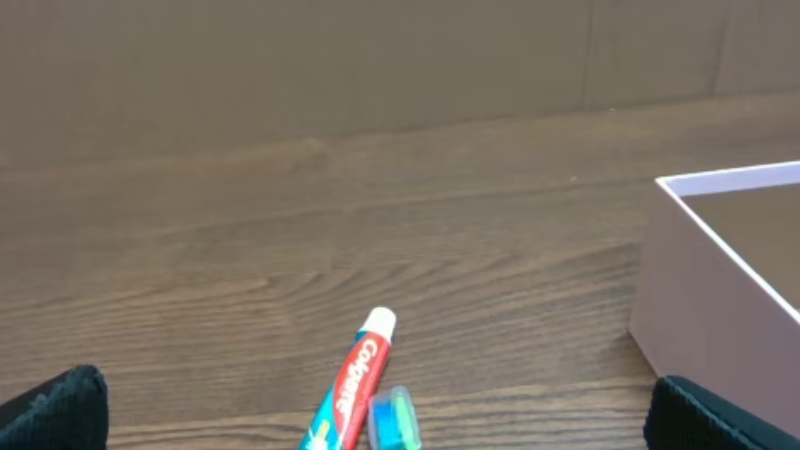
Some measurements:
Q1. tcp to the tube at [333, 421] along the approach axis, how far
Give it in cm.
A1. Estimated 12.4cm.

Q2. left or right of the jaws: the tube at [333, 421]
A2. I'm going with left.

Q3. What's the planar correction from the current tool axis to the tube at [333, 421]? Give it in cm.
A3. Go 2.4cm to the left and 14.4cm down.

